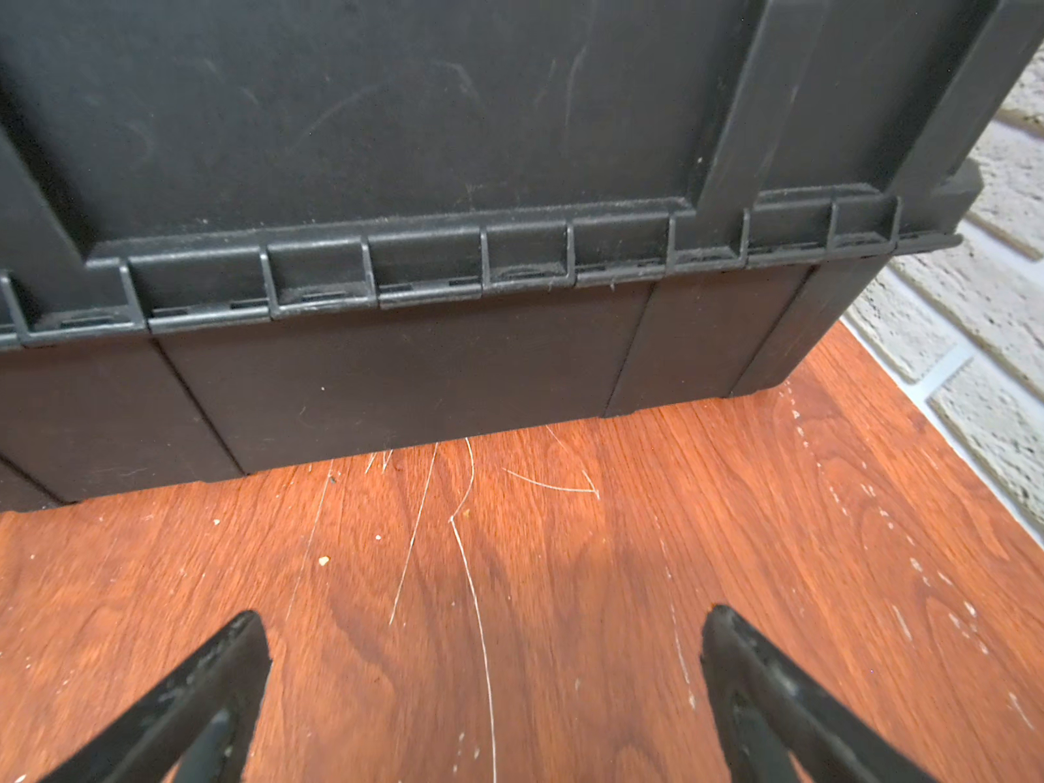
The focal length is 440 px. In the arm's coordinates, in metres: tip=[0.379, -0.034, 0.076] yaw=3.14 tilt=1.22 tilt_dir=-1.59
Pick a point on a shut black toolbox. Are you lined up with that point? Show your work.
Shut black toolbox: at (356, 169)
Where the gripper would land if lowered straight down: (482, 705)
Gap right in the picture ≈ -0.036 m
Gap up in the picture ≈ 0.080 m
Picture right, in the arm's axes = (cos(yaw), sin(yaw)) = (cos(3.14), sin(3.14)) = (-1.000, 0.002)
Picture up, in the arm's axes = (-sin(yaw), cos(yaw)) = (-0.002, -1.000)
Move = gap right × picture right + gap up × picture up = -0.036 × (-1.000, 0.002) + 0.080 × (-0.002, -1.000) = (0.036, -0.080) m
Target = tip + move = (0.379, -0.034) + (0.036, -0.080) = (0.415, -0.114) m
Distance to move = √(0.036² + (-0.080)²) = 0.088 m
Lined up (within 0.02 m)? 0.088 ≥ 0.02, so no
